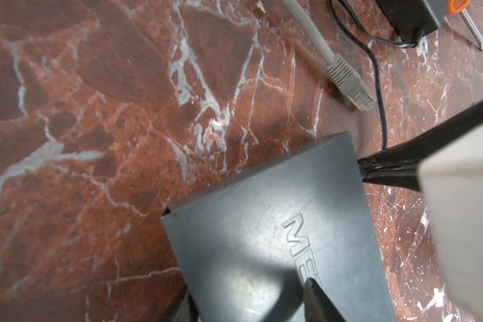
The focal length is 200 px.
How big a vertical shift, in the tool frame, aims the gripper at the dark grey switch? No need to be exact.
The up/down move of the end effector in its own frame that lines it up with the dark grey switch is 22 mm up.

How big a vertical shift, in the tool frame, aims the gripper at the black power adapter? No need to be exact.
The up/down move of the end effector in its own frame that lines it up with the black power adapter is 121 mm up.

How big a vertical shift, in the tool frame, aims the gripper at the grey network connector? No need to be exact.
The up/down move of the end effector in its own frame that lines it up with the grey network connector is 77 mm up.

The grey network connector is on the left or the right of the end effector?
Compared with the jaws, the grey network connector is off to the right.

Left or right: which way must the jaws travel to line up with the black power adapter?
The lateral correction needed for the black power adapter is to the right.

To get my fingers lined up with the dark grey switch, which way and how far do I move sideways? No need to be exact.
The left-right offset of the dark grey switch with respect to the end effector is 12 mm right.

